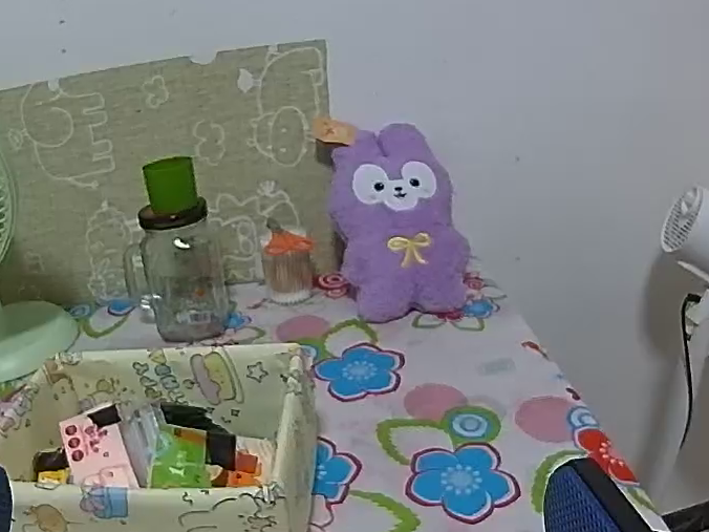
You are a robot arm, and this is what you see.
Operator: how wide the purple plush rabbit at pixel x=388, y=200 is?
Robot: To fit around the purple plush rabbit at pixel x=388, y=200, the fingers should spread 11.9 centimeters.
Operator: Give the depth of the green lid at pixel x=173, y=191 relative to the camera.
Robot: From the lens, the green lid at pixel x=173, y=191 is about 63.2 centimeters away.
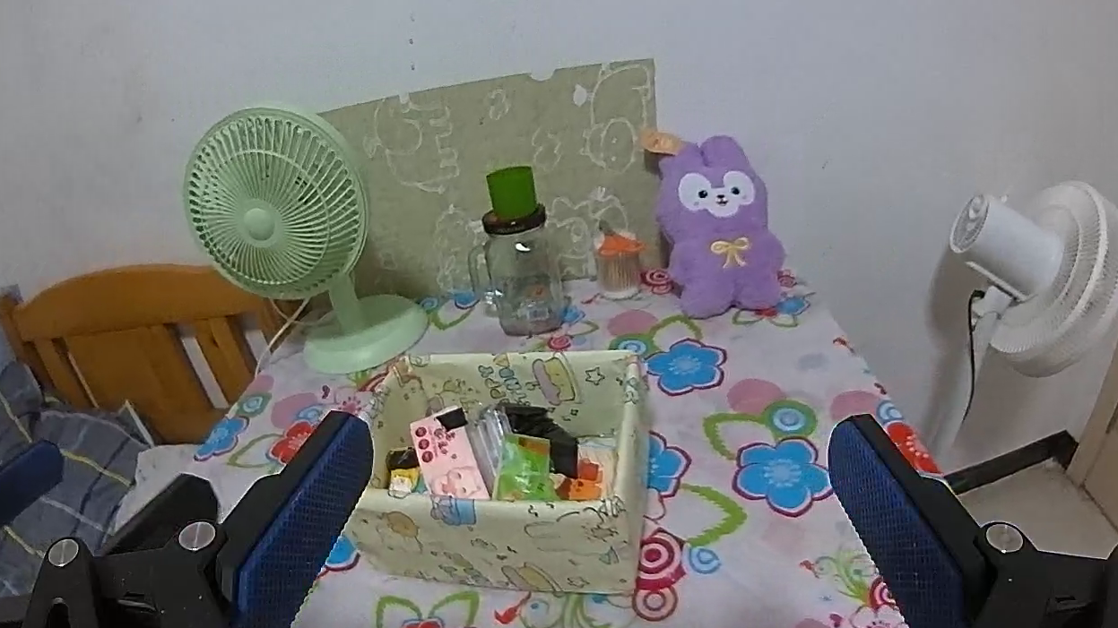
Operator: Give the depth of the purple plush rabbit at pixel x=725, y=259 relative to the camera.
Robot: From the lens, the purple plush rabbit at pixel x=725, y=259 is about 60.7 centimeters away.
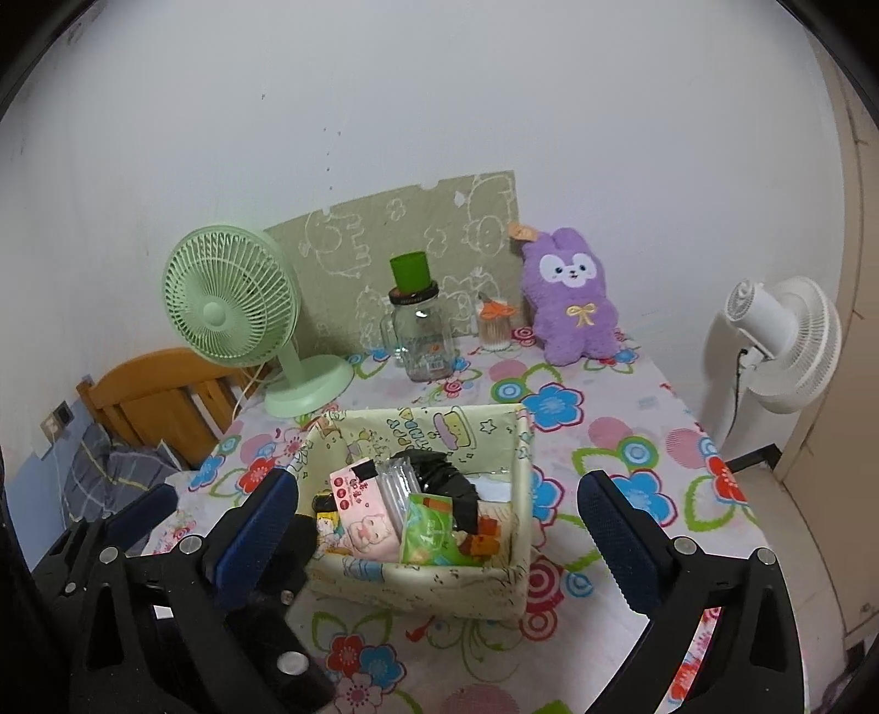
Operator: Give the depth of the purple plush rabbit at pixel x=563, y=276 relative to the camera.
Robot: From the lens, the purple plush rabbit at pixel x=563, y=276 is about 46.2 centimeters away.
